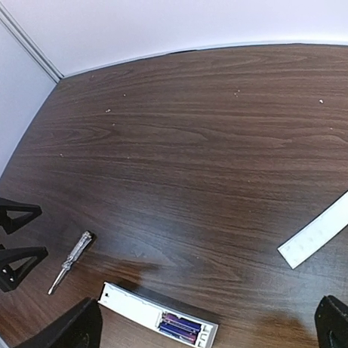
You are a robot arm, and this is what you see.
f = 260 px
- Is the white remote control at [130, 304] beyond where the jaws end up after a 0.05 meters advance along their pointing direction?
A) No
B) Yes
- B
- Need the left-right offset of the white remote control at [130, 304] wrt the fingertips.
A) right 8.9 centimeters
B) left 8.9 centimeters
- B
